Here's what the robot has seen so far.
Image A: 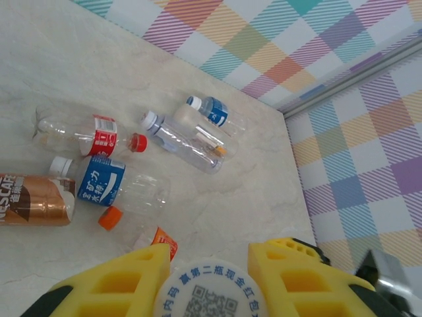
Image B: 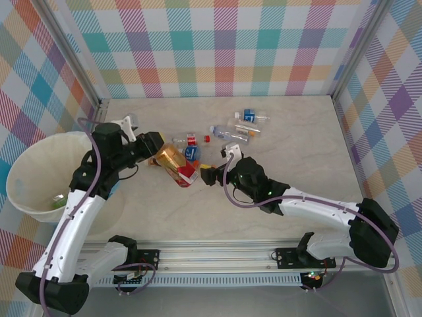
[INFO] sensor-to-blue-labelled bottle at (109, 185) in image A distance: 340 mm.
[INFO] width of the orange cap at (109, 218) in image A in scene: 30 mm.
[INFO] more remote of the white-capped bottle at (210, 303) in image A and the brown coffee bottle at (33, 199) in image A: The brown coffee bottle.
